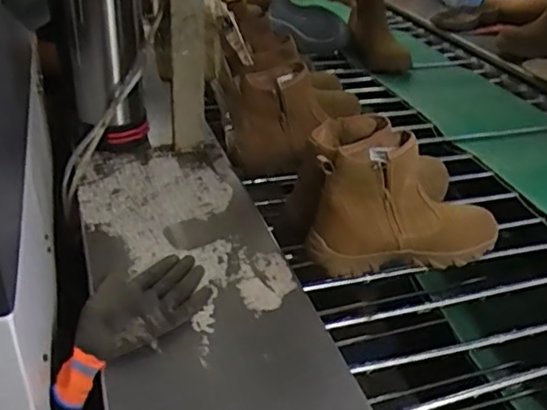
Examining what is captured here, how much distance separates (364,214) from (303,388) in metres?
0.264

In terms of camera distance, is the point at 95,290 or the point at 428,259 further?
the point at 428,259

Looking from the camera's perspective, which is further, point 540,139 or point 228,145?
point 540,139

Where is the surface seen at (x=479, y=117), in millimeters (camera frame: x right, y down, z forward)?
(531, -224, 1516)

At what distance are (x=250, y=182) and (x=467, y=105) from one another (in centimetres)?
74.1

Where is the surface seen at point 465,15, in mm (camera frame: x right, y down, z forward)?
(594, -587, 1817)

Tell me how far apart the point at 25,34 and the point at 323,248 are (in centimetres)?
69.2

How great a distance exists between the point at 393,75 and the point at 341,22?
208mm

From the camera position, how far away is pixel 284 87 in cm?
95.2

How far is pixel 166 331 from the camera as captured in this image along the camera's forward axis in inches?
25.73

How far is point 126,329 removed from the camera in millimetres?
648

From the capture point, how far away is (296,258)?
863 mm

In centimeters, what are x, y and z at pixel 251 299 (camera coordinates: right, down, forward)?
(-2.6, 11.2, 71.5)

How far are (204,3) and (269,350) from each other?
0.525 m

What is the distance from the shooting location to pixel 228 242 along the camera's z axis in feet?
2.661

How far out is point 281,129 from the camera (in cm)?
100.6

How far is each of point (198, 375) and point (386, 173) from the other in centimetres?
33.4

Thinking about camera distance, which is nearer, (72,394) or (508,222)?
(72,394)

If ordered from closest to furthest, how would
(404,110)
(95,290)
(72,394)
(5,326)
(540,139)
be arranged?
(5,326), (72,394), (95,290), (540,139), (404,110)

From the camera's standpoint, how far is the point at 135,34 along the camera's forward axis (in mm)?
871

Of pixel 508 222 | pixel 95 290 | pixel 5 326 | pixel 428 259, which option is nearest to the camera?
pixel 5 326

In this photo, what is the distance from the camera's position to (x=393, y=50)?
4.941 feet

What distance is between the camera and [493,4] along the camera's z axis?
1.910 metres
